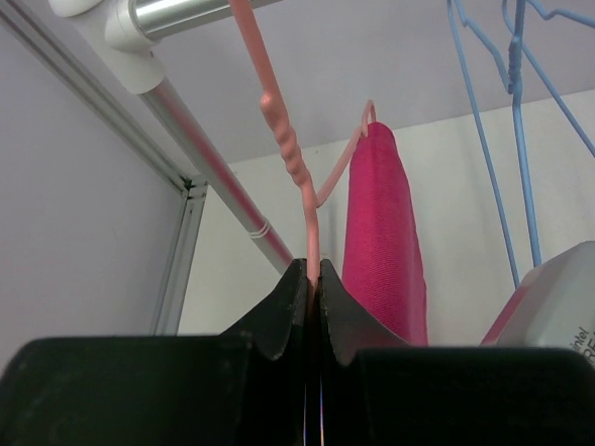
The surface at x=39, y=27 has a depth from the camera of 56.7 cm.
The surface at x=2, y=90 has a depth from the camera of 52.6 cm.
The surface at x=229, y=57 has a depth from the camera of 60.4 cm.
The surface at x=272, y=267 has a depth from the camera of 65.0 cm.
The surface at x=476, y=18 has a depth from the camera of 52.6 cm.
